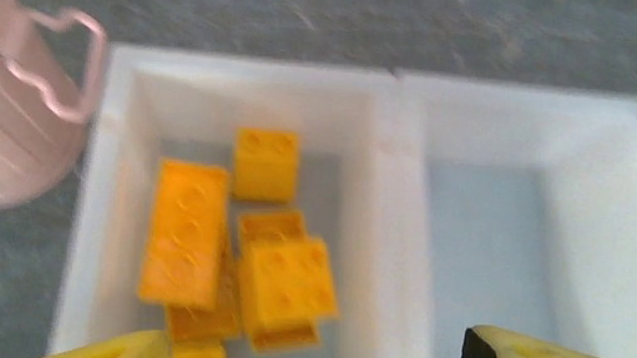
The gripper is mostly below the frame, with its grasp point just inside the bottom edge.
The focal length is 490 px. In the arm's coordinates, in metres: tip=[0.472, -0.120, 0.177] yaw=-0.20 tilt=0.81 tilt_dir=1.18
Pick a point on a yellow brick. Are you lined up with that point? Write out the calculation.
Yellow brick: pixel (266, 155)
Where the gripper would land if it went straight down: (258, 349)
Gap right in the picture ≈ 0.001 m
Gap up in the picture ≈ 0.090 m
Picture right, in the arm's axes = (cos(yaw), sin(yaw)) = (cos(-0.20), sin(-0.20)) = (0.980, -0.199)
Picture up, in the arm's axes = (-sin(yaw), cos(yaw)) = (0.199, 0.980)
Move = gap right · picture right + gap up · picture up = 0.001 · (0.980, -0.199) + 0.090 · (0.199, 0.980) = (0.019, 0.088) m
Target = tip + move = (0.472, -0.120) + (0.019, 0.088) = (0.491, -0.032) m
Distance to move = √(0.019² + 0.088²) = 0.090 m
Lined up (within 0.02 m)? 0.090 ≥ 0.02, so no
